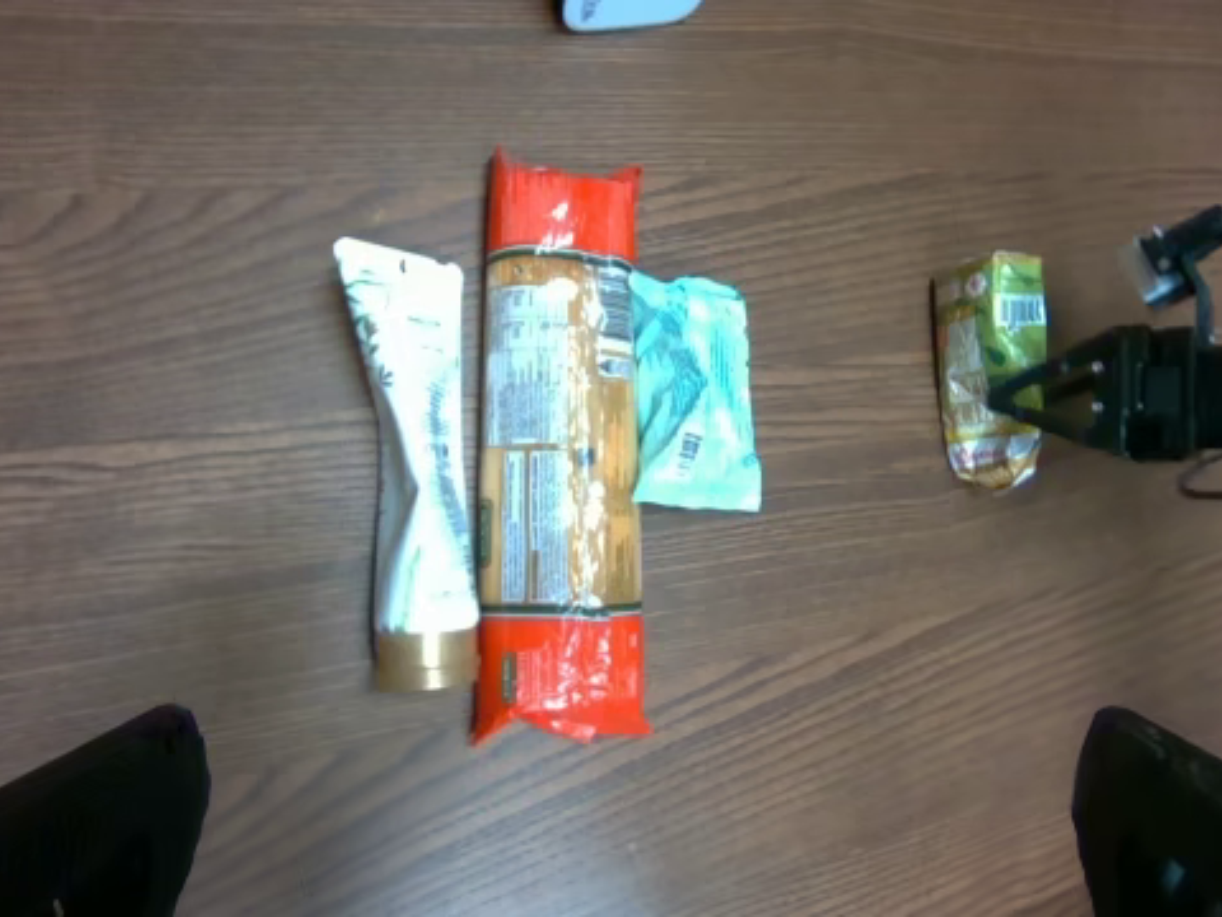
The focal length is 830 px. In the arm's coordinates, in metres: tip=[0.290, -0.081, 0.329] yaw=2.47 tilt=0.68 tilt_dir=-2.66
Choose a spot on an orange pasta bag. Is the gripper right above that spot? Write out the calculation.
Orange pasta bag: at (558, 513)
Going straight down, the gripper lands at: (418, 629)
Offset right in the image ≈ 0.065 m
Offset up in the image ≈ 0.055 m
Image right, in the arm's axes = (cos(yaw), sin(yaw)) = (cos(2.47), sin(2.47)) = (-0.783, 0.622)
Image up, in the arm's axes = (-sin(yaw), cos(yaw)) = (-0.622, -0.783)
Move = offset right * image right + offset up * image up = 0.065 * (-0.783, 0.622) + 0.055 * (-0.622, -0.783) = (-0.085, -0.003) m
Goal = tip + move = (0.290, -0.081) + (-0.085, -0.003) = (0.205, -0.084) m
Distance to move = sqrt((-0.085)^2 + (-0.003)^2) = 0.085 m
Lined up (within 0.02 m)? 0.085 >= 0.02, so no
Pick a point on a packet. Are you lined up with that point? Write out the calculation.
Packet: at (701, 459)
Going straight down, the gripper lands at: (418, 629)
Offset right in the image ≈ 0.142 m
Offset up in the image ≈ 0.088 m
Image right, in the arm's axes = (cos(yaw), sin(yaw)) = (cos(2.47), sin(2.47)) = (-0.783, 0.622)
Image up, in the arm's axes = (-sin(yaw), cos(yaw)) = (-0.622, -0.783)
Move = offset right * image right + offset up * image up = 0.142 * (-0.783, 0.622) + 0.088 * (-0.622, -0.783) = (-0.166, 0.019) m
Goal = tip + move = (0.290, -0.081) + (-0.166, 0.019) = (0.124, -0.062) m
Distance to move = sqrt((-0.166)^2 + 0.019^2) = 0.167 m
Lined up (within 0.02 m)? 0.167 >= 0.02, so no
